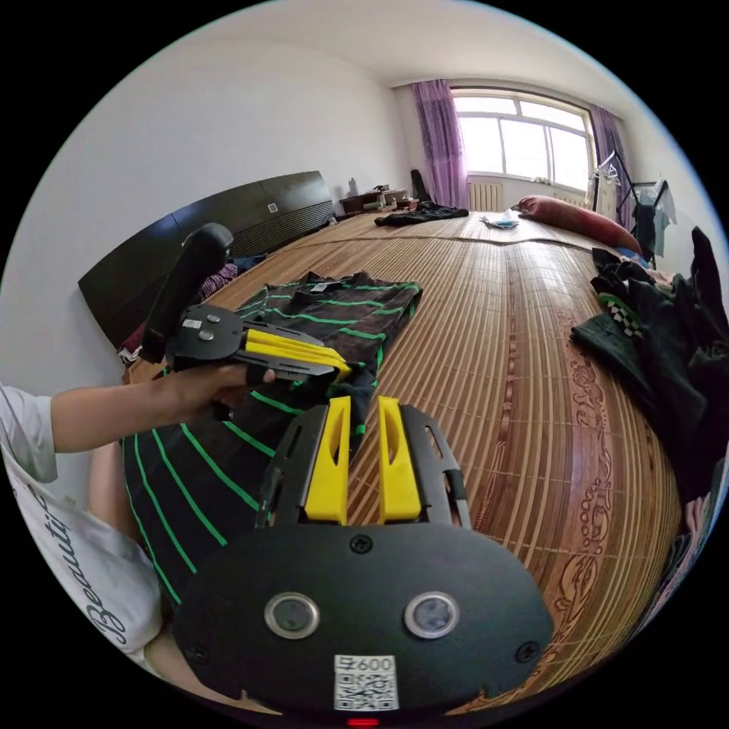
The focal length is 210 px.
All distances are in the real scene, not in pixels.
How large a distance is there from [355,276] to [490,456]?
61.4cm

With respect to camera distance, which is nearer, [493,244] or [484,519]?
[484,519]

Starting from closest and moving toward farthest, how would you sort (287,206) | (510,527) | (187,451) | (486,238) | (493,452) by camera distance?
(510,527)
(493,452)
(187,451)
(486,238)
(287,206)

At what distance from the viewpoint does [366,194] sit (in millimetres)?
2255

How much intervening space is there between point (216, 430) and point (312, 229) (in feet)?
8.308

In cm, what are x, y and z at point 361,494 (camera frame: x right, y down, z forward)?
(0.0, 14.5, 23.0)

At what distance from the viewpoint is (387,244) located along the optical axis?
2.904 feet

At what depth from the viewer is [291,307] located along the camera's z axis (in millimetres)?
602

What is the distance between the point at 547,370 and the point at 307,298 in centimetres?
59.8

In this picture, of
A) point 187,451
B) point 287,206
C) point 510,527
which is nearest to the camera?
point 510,527

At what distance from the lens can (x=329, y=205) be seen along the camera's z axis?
7.327ft

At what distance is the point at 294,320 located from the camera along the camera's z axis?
1.800ft

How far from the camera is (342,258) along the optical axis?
85.9 centimetres

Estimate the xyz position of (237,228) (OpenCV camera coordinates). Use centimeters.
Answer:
(-113.2, -130.5, 149.9)

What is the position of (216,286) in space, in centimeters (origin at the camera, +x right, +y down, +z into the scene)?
(-91.6, -54.0, 110.5)

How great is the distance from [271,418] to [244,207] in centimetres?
219.8

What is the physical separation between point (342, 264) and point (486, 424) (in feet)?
2.556

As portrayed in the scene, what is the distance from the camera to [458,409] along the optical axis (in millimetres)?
282

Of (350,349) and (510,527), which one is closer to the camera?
(510,527)

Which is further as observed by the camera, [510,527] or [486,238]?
[486,238]

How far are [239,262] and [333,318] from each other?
1.346 metres

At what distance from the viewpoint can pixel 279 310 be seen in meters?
0.617

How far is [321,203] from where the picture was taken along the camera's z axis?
212.7cm
